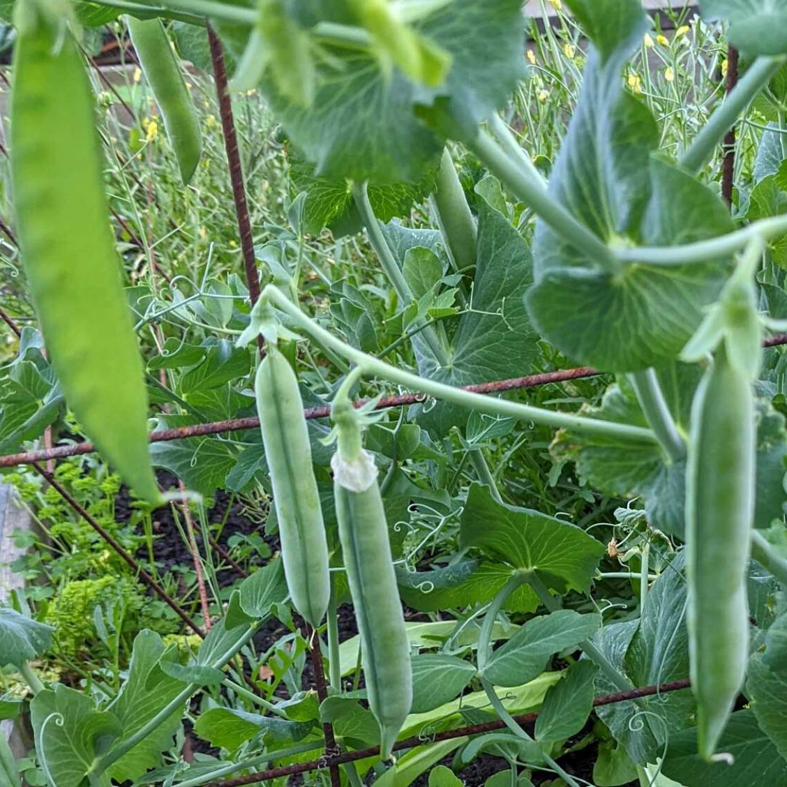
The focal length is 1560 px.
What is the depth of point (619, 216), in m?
0.281
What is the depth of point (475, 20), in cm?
27.0
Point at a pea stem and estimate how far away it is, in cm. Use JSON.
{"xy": [449, 391], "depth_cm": 31.6}
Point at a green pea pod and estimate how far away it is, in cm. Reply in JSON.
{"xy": [723, 501], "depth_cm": 26.3}
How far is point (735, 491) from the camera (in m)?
0.263
